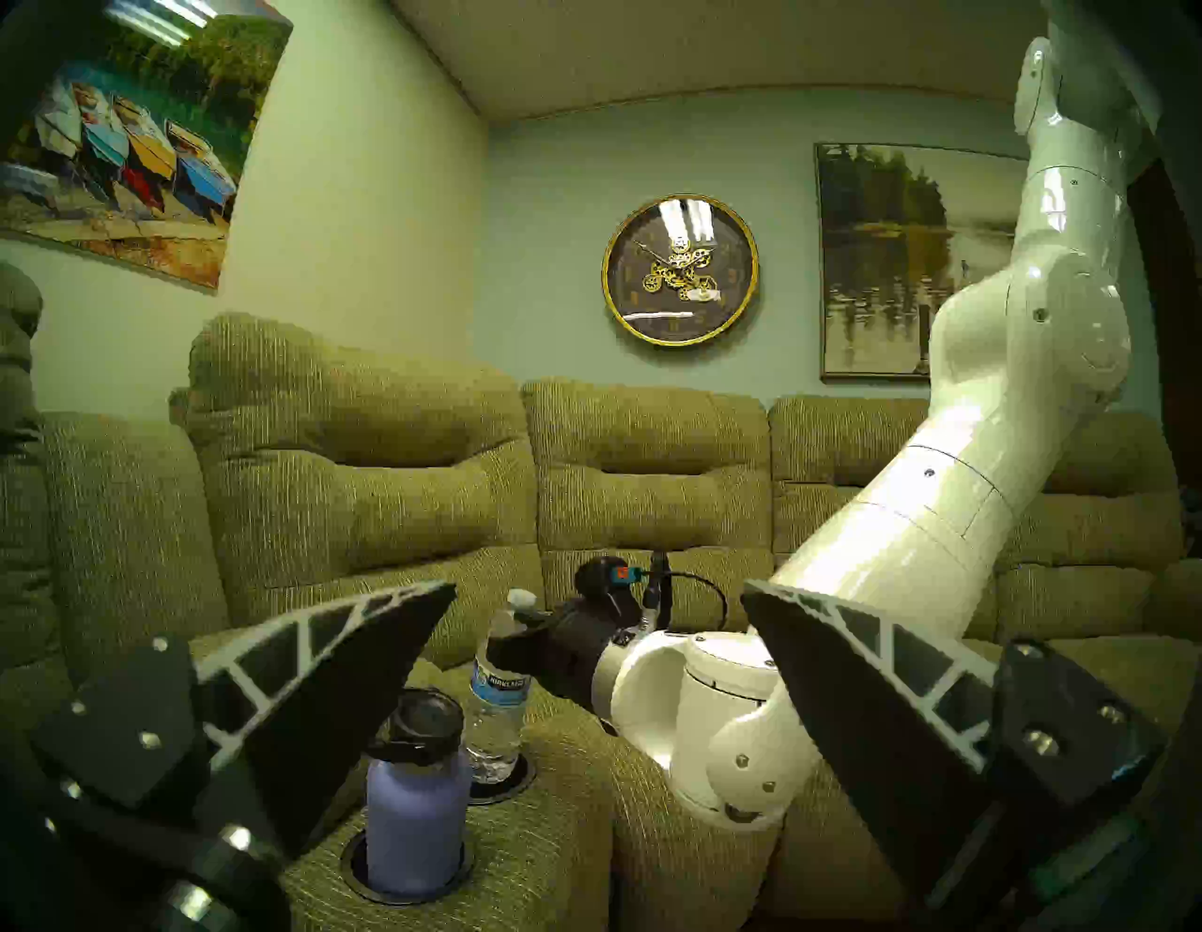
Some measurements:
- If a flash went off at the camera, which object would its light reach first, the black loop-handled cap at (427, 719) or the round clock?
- the black loop-handled cap
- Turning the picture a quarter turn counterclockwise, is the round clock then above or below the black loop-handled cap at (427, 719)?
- above
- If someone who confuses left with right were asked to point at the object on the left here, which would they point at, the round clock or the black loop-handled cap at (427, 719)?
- the round clock
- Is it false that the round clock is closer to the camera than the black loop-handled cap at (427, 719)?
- yes
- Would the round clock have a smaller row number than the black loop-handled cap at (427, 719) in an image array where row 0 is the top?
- yes
